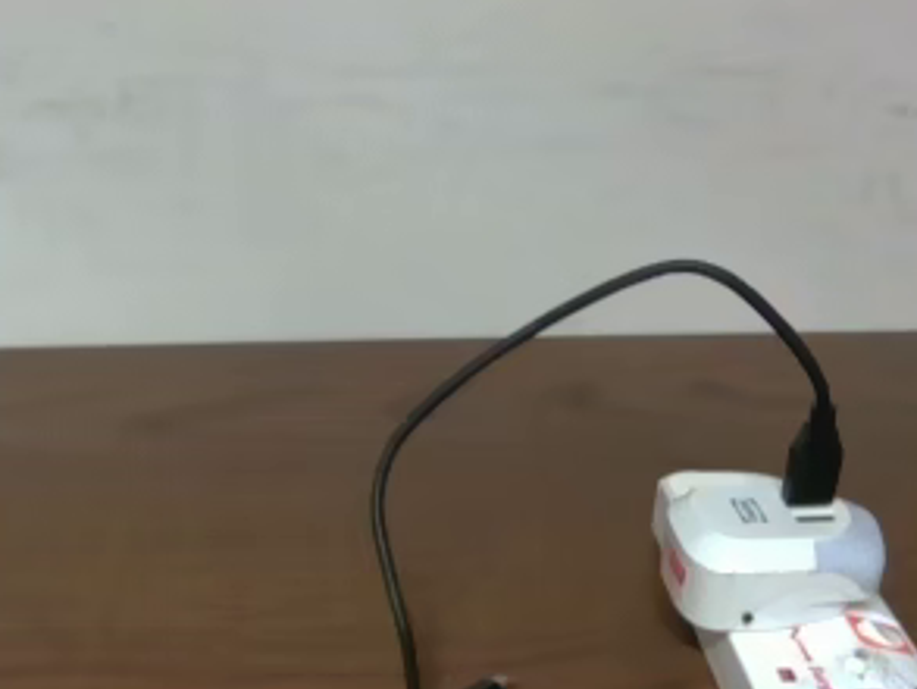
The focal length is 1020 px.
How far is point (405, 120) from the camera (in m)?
0.548
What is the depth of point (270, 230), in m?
0.579
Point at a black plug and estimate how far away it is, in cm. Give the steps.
Location: (815, 468)
Endpoints: (812, 411), (812, 505)
Apparent size = 505 - 411 = 94 px
Actual size ≈ 3.2 cm
Distance from the camera = focal length · actual size / apparent size = 1020 · 3.2 / 94 = 34.7 cm
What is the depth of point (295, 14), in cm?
52.2
